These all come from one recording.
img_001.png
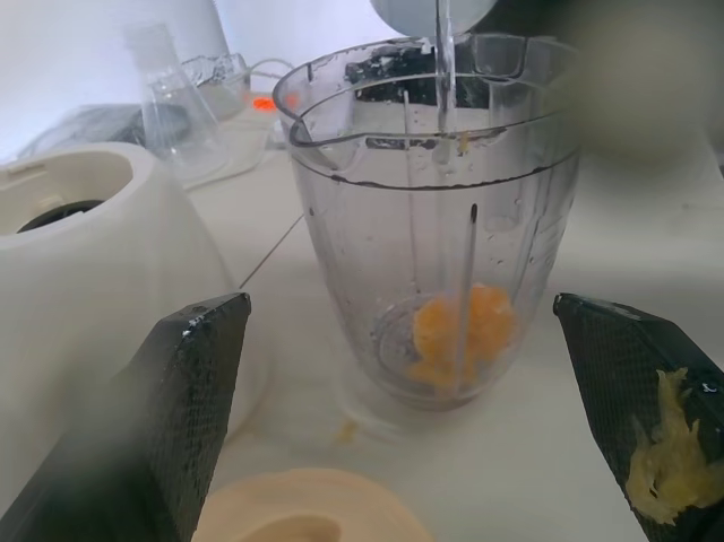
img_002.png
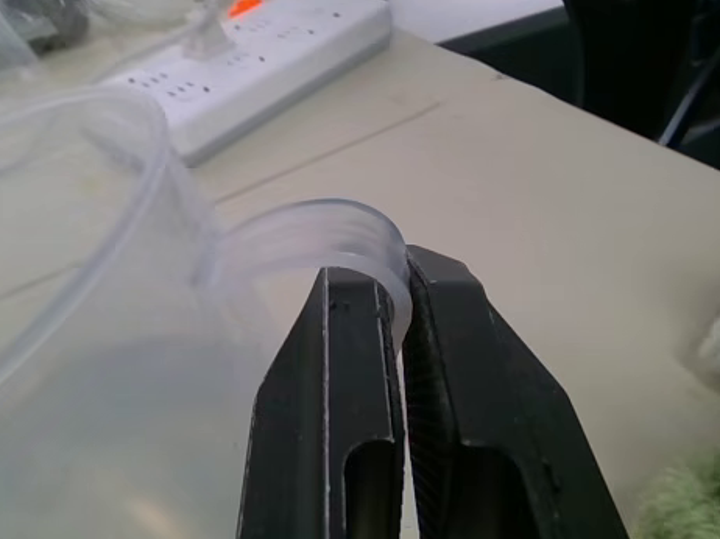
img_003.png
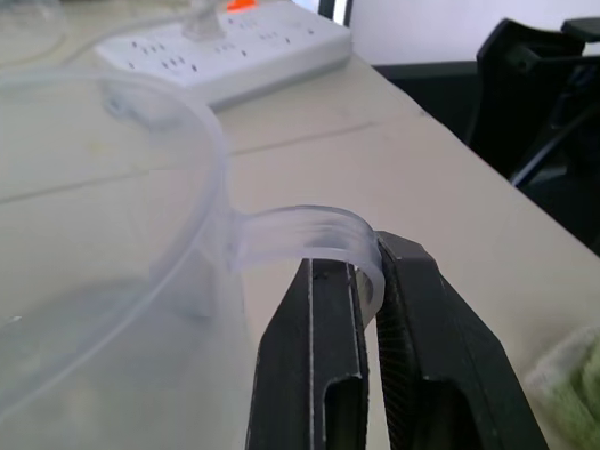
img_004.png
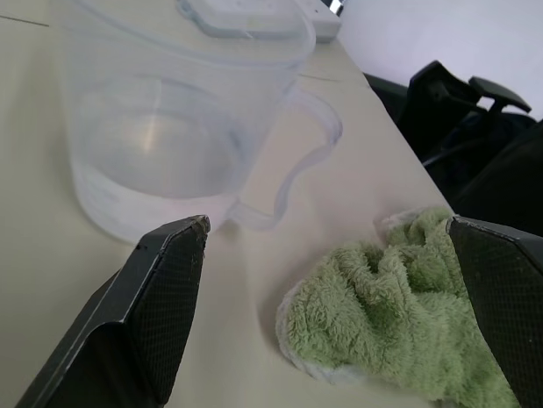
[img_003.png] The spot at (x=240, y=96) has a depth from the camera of 12.0 inches.
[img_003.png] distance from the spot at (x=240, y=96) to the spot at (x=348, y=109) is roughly 3.1 inches
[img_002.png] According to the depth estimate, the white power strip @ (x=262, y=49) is 13.7 inches from the camera.
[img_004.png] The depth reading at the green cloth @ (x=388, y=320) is 5.8 inches.
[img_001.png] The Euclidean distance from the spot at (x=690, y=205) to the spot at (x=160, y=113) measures 22.4 inches.
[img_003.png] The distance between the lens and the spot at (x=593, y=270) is 9.0 inches.
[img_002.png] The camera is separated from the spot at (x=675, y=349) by 7.7 inches.
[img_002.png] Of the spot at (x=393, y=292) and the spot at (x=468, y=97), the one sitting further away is the spot at (x=468, y=97).
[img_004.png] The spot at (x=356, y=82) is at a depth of 15.3 inches.
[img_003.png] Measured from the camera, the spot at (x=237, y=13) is 14.1 inches away.
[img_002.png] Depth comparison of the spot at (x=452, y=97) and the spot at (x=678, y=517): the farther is the spot at (x=452, y=97).
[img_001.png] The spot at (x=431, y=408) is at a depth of 9.9 inches.
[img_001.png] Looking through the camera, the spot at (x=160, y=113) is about 21.0 inches away.
